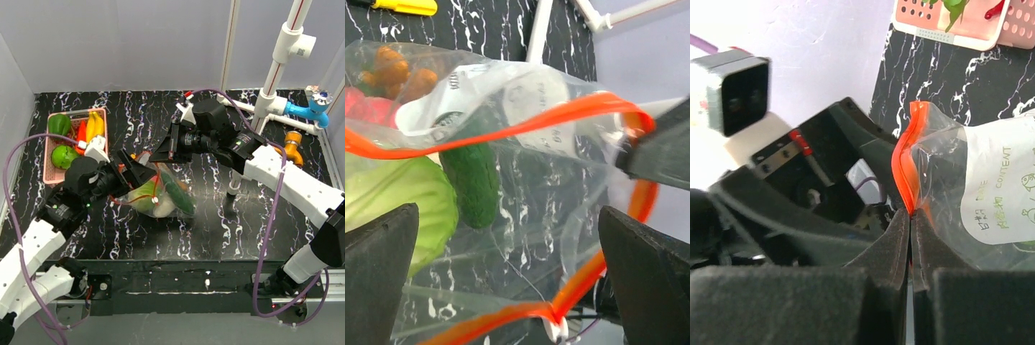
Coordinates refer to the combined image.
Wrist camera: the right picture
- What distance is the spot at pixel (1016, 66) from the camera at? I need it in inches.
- 14.7 in.
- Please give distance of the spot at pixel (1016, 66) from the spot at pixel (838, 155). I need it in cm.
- 27.7 cm.
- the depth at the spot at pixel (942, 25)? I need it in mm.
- 409 mm.
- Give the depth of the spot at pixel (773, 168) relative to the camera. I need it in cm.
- 21.2 cm.
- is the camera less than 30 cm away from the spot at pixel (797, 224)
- Yes.
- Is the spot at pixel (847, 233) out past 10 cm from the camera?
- Yes.
